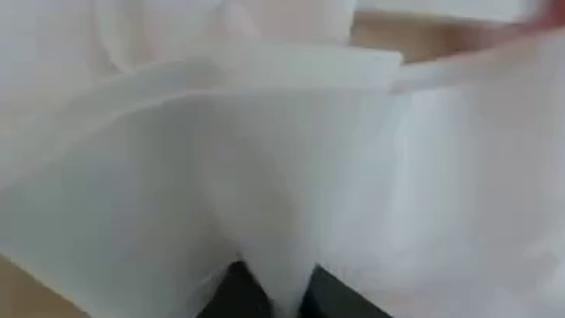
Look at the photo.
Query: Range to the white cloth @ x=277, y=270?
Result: About 9 centimetres.
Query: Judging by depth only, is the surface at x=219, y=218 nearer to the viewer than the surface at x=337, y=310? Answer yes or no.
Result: No.
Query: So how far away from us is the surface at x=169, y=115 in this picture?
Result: About 11 centimetres.
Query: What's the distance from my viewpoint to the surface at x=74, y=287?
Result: About 10 centimetres.
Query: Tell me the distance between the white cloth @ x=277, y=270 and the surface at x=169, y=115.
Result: About 4 centimetres.
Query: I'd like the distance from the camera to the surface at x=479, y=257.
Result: About 16 centimetres.
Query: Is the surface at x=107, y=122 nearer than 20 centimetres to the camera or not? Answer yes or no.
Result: Yes.
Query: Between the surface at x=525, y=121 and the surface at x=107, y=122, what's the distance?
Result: About 13 centimetres.
